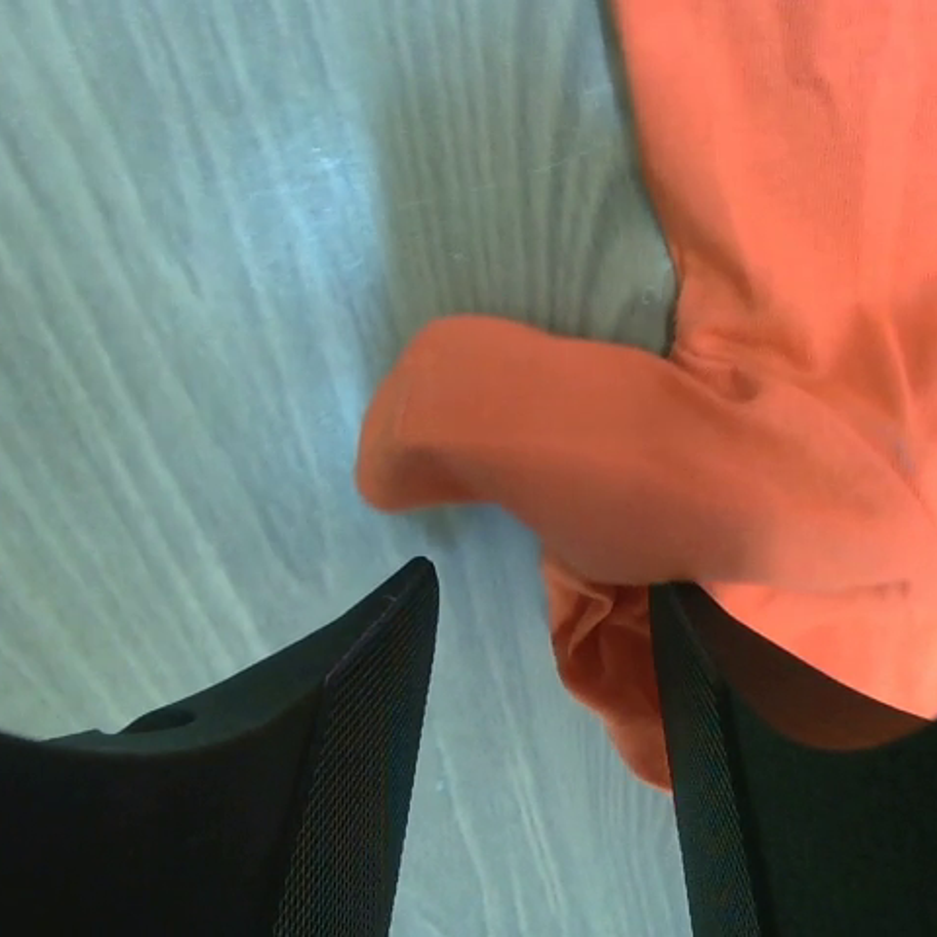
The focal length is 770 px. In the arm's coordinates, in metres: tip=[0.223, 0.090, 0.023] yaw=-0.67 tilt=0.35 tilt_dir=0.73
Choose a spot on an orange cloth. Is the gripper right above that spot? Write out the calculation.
Orange cloth: pixel (904, 440)
Where the gripper would land: (537, 565)
Offset right in the image: about 0.070 m
Offset up in the image: about 0.025 m
Image right, in the arm's axes = (cos(yaw), sin(yaw)) = (cos(-0.67), sin(-0.67)) = (0.784, -0.621)
Image up, in the arm's axes = (-sin(yaw), cos(yaw)) = (0.621, 0.784)
Move = offset right * image right + offset up * image up = 0.070 * (0.784, -0.621) + 0.025 * (0.621, 0.784) = (0.070, -0.024) m
Target = tip + move = (0.223, 0.090) + (0.070, -0.024) = (0.293, 0.066) m
Length of the move = sqrt(0.070^2 + (-0.024)^2) = 0.074 m
Lined up (within 0.02 m)? 0.074 >= 0.02, so no
